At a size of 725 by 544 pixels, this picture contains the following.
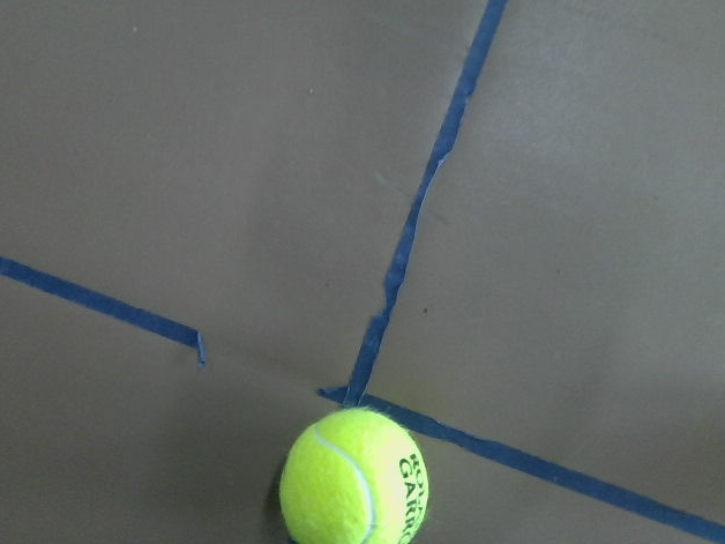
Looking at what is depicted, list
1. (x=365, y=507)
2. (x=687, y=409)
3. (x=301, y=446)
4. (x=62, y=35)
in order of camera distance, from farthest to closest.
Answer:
1. (x=62, y=35)
2. (x=687, y=409)
3. (x=301, y=446)
4. (x=365, y=507)

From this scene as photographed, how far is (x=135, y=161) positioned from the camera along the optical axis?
30.4 cm

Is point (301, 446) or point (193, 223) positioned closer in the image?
point (301, 446)

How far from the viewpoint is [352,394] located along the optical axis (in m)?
0.288

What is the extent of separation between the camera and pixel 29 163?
0.307 meters

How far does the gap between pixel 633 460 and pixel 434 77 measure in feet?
0.758

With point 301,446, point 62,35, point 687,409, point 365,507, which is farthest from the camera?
point 62,35

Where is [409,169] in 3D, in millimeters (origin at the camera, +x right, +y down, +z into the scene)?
(26, -57, 295)

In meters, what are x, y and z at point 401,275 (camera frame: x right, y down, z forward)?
(0.021, 0.002, 0.292)

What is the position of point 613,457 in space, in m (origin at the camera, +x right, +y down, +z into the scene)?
(0.131, 0.097, 0.279)

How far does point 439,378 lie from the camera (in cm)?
28.7

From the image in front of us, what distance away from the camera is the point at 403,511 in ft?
0.743

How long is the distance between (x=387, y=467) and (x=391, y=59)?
8.47 inches

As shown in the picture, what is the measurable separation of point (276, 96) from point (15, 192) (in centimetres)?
16.0

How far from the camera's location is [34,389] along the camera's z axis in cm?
29.8

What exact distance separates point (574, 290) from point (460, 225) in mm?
70

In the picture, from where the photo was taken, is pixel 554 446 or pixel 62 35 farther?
pixel 62 35

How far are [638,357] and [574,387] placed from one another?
0.038m

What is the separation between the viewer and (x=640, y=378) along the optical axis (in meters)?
0.281

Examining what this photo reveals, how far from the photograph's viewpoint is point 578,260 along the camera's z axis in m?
0.287

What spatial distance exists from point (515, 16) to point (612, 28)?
2.11 inches

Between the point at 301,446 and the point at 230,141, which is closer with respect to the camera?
the point at 301,446

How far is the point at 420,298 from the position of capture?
0.290 meters
